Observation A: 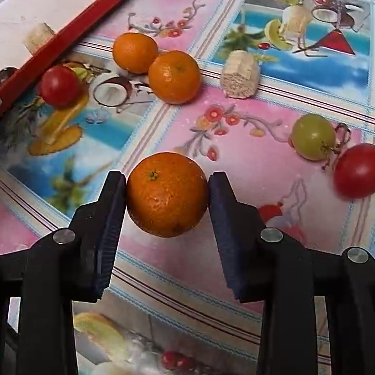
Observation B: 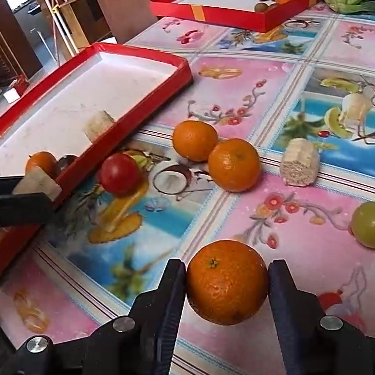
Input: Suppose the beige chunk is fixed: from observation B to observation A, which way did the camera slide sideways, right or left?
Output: Right
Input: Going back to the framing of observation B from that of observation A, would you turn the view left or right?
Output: Left
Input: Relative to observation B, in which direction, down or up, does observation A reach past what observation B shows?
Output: Down
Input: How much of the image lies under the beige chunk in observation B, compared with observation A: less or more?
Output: Less
